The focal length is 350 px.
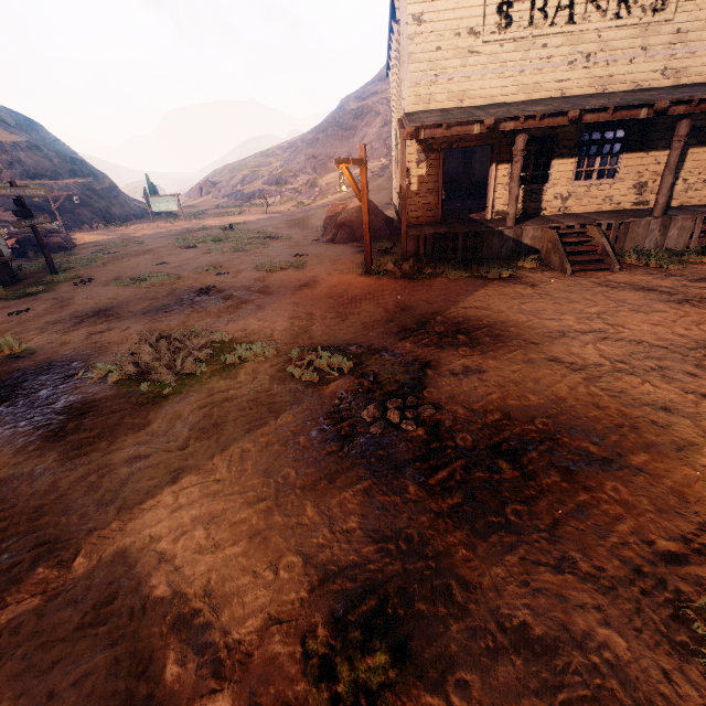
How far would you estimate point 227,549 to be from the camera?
298 centimetres

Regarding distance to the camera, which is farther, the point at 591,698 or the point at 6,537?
the point at 6,537

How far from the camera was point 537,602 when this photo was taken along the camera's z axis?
247 centimetres

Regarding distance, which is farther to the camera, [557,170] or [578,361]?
[557,170]

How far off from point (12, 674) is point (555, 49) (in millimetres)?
15209

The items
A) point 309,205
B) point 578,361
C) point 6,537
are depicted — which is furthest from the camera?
point 309,205

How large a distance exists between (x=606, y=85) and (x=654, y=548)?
1279 cm

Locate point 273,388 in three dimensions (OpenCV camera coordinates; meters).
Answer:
(-1.19, 0.53, 5.24)

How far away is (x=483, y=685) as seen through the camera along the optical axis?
2.09 meters

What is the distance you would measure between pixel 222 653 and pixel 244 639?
0.50ft

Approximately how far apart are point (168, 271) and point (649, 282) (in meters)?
14.5

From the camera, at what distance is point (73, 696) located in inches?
86.3

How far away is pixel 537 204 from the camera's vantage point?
11.6 meters

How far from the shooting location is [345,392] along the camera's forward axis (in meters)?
5.03

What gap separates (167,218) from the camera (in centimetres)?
3369

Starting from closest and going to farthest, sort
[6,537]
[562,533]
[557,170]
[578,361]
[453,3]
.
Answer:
[562,533] < [6,537] < [578,361] < [453,3] < [557,170]

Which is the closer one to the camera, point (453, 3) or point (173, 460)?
point (173, 460)

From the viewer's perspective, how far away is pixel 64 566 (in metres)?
2.98

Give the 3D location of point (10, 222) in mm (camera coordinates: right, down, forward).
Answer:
(-23439, -8945, 24156)

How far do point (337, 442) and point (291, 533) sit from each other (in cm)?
118

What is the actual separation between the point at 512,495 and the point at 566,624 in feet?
3.41

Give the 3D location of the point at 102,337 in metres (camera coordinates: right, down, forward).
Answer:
(-5.34, -0.34, 7.51)

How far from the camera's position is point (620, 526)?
2.89m
